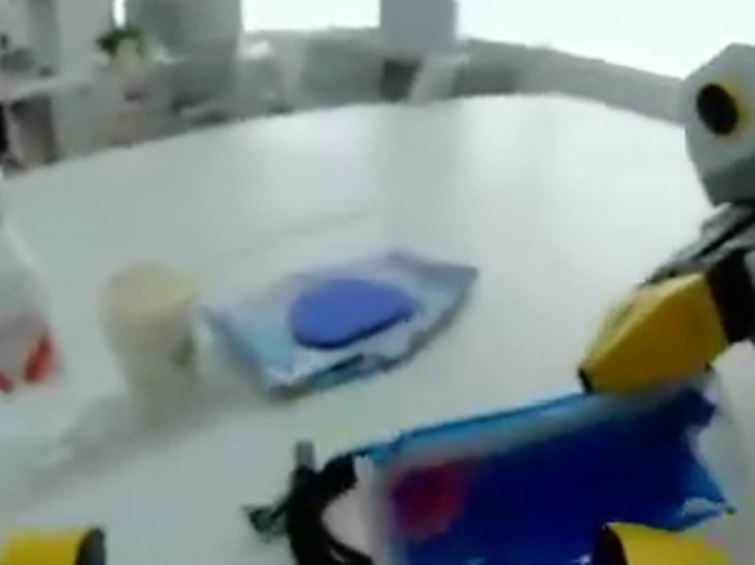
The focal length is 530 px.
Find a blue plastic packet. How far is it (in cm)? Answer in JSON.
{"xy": [488, 508], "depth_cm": 12.8}
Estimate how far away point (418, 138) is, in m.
1.01
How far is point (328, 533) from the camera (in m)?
0.24
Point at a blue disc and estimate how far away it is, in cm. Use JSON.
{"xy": [338, 311], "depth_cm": 41.8}
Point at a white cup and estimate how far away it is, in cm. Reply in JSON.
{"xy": [151, 298], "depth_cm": 30.9}
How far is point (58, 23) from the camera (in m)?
4.10
